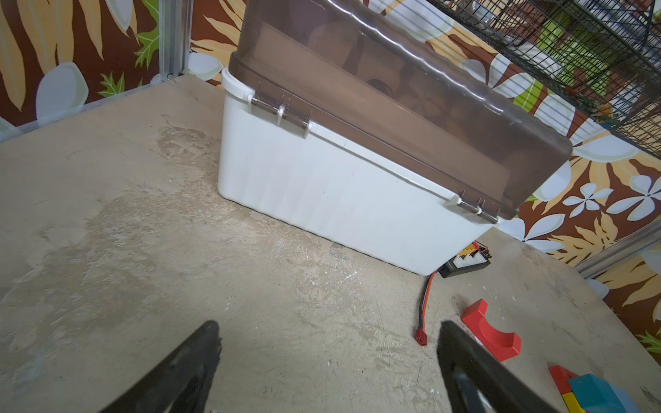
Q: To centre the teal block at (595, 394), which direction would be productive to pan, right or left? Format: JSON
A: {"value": "right"}
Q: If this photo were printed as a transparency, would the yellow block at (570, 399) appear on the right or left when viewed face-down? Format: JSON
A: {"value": "left"}
